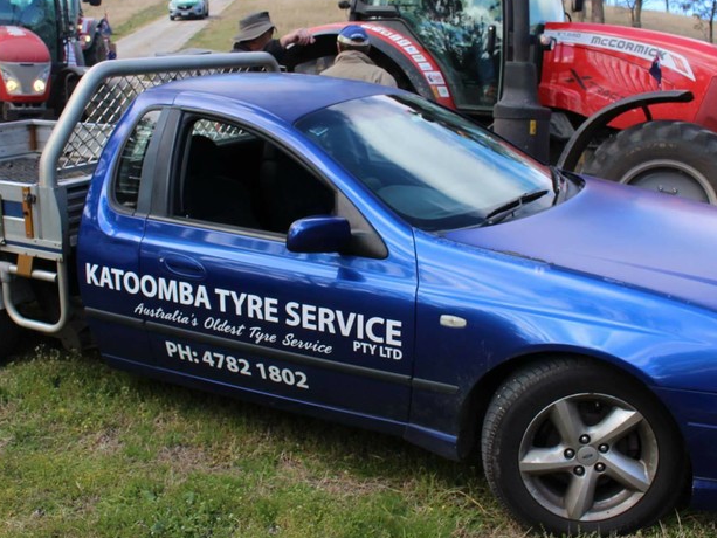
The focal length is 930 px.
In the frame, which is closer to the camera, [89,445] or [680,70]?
[89,445]

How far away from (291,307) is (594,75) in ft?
13.4

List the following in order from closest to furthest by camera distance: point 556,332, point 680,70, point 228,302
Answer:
point 556,332 < point 228,302 < point 680,70

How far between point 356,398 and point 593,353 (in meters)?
1.01

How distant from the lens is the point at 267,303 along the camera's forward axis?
12.4ft

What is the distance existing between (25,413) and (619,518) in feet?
9.27

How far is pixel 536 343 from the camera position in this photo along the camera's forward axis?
3.23m

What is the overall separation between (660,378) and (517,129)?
12.5 ft

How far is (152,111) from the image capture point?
4307 mm

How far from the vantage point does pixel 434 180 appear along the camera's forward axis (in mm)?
3975

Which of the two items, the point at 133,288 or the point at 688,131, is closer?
the point at 133,288

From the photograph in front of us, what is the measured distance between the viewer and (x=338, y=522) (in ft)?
11.3

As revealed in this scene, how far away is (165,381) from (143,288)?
0.57m

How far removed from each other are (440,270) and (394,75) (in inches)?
173

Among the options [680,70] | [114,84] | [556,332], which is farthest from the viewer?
[680,70]

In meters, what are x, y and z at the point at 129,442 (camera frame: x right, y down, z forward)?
(-1.03, 0.78, 4.20)

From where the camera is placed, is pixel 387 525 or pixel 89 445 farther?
pixel 89 445

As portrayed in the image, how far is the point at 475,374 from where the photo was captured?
3.38 metres

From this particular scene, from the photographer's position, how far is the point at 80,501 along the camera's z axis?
3707 millimetres

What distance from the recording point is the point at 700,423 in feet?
10.0

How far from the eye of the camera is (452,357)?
3.42 metres

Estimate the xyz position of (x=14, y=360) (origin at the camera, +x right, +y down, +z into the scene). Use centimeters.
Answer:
(-193, 52, 524)

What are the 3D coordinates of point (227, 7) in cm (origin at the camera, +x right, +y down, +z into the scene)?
(-784, -1565, 5521)
